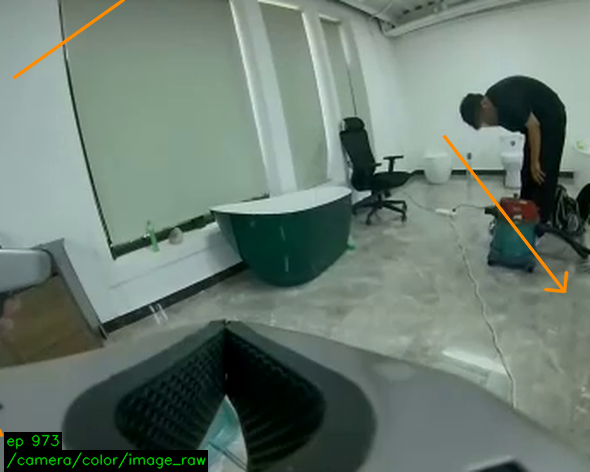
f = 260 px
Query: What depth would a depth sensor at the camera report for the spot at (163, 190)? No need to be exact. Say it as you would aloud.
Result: one hundred eighty-one centimetres
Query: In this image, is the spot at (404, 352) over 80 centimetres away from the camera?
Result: yep
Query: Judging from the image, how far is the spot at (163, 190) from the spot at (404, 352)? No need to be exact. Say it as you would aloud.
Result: one hundred ninety-one centimetres
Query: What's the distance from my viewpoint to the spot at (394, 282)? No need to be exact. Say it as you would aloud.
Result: one hundred eighty-five centimetres
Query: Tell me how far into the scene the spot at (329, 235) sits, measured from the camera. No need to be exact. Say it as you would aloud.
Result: two hundred two centimetres
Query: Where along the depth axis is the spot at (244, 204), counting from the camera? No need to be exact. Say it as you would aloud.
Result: two hundred sixteen centimetres
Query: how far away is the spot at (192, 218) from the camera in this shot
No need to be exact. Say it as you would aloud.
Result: two hundred four centimetres
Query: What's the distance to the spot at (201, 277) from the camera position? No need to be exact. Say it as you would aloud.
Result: one hundred ninety-seven centimetres
